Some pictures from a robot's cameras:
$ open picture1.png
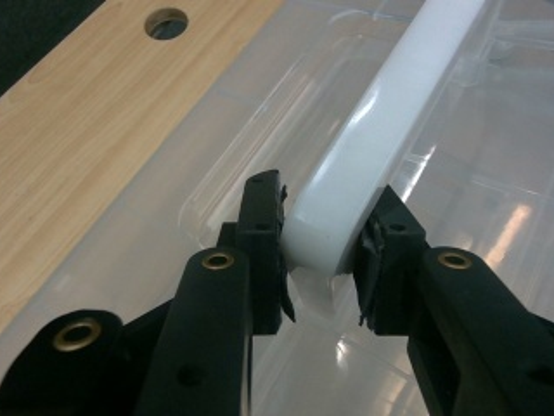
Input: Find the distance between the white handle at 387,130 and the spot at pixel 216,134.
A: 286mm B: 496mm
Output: A: 286mm
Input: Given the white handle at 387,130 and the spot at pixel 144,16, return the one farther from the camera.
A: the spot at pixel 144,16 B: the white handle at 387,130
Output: A: the spot at pixel 144,16
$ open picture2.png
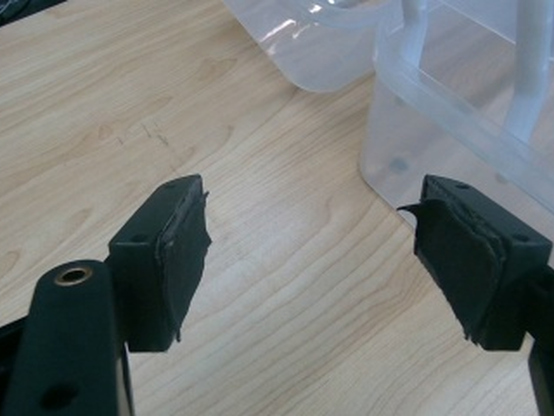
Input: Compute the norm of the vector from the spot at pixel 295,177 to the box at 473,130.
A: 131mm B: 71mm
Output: A: 131mm
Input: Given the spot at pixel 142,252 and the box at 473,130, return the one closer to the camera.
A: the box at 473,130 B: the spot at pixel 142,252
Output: B: the spot at pixel 142,252
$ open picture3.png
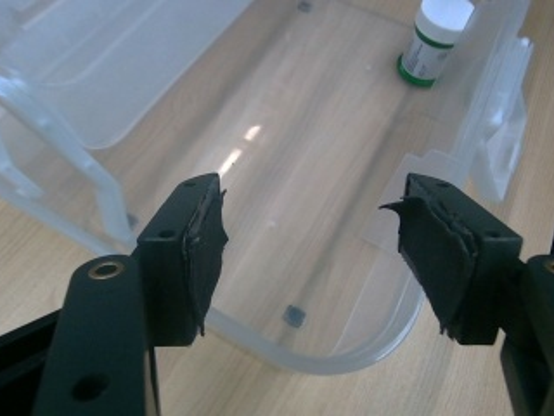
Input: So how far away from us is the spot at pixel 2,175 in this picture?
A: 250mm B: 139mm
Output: B: 139mm
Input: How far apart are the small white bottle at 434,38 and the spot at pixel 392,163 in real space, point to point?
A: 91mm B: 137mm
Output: A: 91mm
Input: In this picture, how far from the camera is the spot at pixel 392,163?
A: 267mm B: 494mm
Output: A: 267mm
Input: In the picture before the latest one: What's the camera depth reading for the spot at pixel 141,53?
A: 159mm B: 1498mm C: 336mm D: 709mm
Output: C: 336mm
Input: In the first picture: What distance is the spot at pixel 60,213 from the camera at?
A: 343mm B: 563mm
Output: A: 343mm
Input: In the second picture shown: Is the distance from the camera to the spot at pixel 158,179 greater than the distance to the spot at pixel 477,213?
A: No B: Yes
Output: B: Yes
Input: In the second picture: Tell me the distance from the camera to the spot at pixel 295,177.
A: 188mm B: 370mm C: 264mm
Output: C: 264mm
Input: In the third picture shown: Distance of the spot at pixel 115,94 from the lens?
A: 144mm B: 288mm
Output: B: 288mm
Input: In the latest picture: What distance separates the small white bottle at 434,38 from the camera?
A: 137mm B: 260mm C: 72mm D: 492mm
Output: B: 260mm
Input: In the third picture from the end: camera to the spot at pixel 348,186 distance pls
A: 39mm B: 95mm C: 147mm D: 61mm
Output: B: 95mm
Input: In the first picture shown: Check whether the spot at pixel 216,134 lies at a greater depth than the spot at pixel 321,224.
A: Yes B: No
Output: A: Yes
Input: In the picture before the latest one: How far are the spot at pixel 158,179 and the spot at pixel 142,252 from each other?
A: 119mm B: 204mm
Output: B: 204mm
